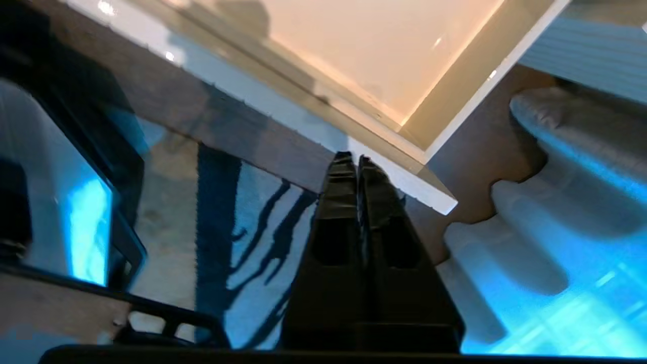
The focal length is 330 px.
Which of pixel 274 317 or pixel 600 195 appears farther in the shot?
pixel 274 317

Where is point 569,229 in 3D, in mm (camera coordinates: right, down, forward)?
(511, 97, 670)

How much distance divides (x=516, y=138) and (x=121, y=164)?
816 millimetres

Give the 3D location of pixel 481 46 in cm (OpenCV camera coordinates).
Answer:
(15.1, -13.2, 31.0)

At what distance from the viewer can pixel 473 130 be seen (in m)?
0.741

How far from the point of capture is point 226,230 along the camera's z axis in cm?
75.5

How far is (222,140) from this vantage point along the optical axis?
0.650m

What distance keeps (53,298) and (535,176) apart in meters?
0.950

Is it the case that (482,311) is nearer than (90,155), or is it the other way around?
(90,155)

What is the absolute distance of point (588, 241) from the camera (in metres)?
0.638

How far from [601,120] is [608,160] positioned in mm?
93

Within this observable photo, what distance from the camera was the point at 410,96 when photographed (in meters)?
0.356

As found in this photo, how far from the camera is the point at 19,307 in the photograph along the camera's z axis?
0.280 m

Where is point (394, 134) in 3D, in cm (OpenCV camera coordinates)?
(6.8, -4.7, 31.8)

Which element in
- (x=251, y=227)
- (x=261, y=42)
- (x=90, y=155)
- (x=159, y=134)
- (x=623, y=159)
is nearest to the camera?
(x=261, y=42)

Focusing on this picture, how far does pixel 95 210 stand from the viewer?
0.416 metres

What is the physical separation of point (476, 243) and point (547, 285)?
181mm

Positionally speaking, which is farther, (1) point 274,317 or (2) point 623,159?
(1) point 274,317

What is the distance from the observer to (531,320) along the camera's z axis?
0.675 metres

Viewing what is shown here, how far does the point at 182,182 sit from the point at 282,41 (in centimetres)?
46.9

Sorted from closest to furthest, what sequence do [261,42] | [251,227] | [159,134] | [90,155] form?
[261,42] → [90,155] → [159,134] → [251,227]

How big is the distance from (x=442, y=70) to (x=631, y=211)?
53.9 centimetres

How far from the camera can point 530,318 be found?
2.220ft
